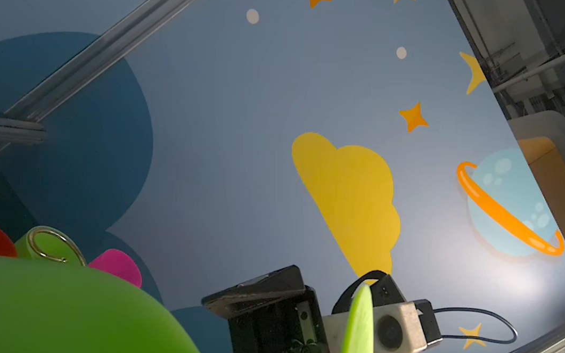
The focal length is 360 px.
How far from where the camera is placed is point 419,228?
769 mm

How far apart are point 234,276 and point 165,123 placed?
0.339 metres

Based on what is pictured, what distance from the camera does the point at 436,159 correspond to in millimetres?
755

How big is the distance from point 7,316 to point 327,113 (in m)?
0.709

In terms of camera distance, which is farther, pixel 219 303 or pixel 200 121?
pixel 200 121

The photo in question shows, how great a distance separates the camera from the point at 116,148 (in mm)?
822

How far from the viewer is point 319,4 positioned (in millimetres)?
756

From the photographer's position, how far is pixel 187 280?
2.725 ft

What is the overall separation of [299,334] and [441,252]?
626 mm

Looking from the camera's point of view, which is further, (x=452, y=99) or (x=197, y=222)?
(x=197, y=222)

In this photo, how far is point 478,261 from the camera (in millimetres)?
761

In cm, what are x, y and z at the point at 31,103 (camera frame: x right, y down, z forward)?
(-49.0, -12.8, 81.5)

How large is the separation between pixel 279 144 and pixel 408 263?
1.259ft

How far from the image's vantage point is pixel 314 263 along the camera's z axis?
79.8 centimetres

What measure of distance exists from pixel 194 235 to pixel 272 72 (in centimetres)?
36.9

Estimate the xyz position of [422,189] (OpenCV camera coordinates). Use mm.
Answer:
(313, 29, 762)

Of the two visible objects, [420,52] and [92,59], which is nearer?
[420,52]

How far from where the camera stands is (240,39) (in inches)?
30.59

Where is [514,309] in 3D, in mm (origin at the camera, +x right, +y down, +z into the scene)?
(557, 297, 761)

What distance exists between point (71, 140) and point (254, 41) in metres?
0.426

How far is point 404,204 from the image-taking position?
2.521 ft
